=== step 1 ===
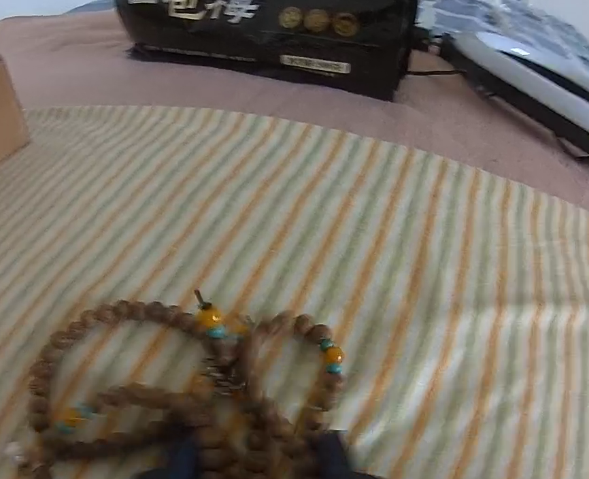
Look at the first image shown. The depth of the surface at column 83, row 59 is 13.5 inches.
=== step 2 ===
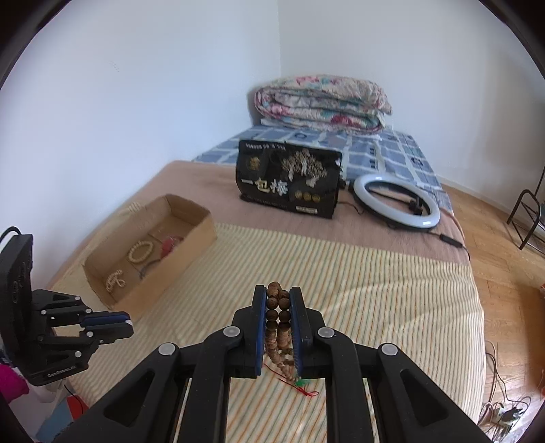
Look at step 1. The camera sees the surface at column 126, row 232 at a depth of 6.7 inches.
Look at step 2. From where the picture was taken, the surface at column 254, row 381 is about 8.7 inches away.
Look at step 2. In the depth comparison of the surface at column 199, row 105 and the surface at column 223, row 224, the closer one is the surface at column 223, row 224.
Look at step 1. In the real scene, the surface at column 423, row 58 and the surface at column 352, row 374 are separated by 12.9 inches, point to point.
